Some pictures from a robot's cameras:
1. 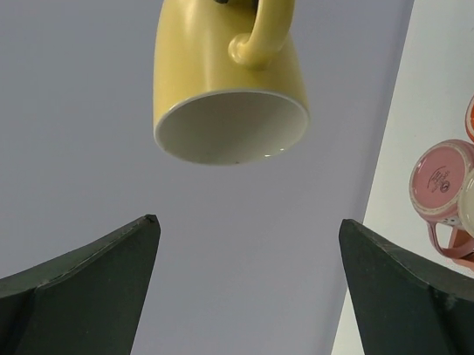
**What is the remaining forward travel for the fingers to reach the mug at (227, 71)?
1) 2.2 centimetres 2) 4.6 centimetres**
2)

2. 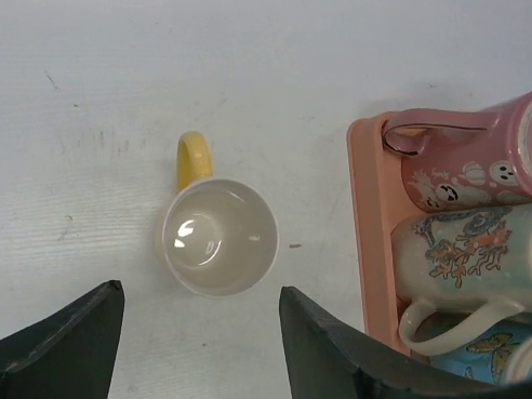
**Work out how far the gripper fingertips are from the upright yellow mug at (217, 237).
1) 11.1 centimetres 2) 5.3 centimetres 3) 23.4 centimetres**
3)

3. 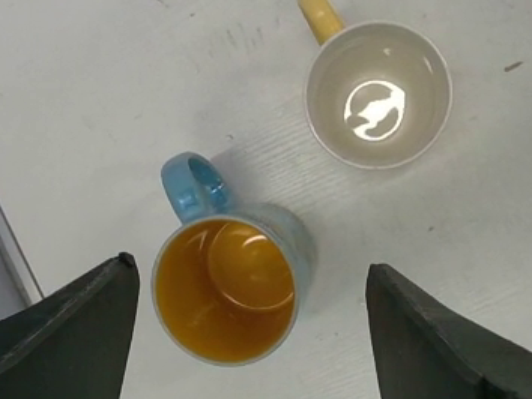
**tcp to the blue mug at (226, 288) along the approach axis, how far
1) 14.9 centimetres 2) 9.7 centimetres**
1)

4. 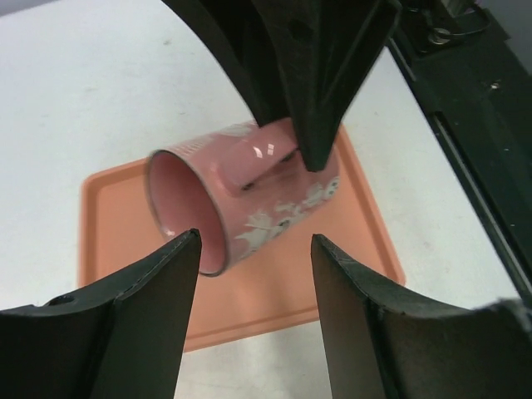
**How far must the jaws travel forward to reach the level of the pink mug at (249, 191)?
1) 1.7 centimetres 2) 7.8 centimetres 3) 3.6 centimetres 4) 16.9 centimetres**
3)

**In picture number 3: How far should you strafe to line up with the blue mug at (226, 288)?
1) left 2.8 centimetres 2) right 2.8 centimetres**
1)

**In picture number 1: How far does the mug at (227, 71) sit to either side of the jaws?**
Left 0.9 centimetres

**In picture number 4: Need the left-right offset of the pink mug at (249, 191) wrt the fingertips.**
Left 0.3 centimetres

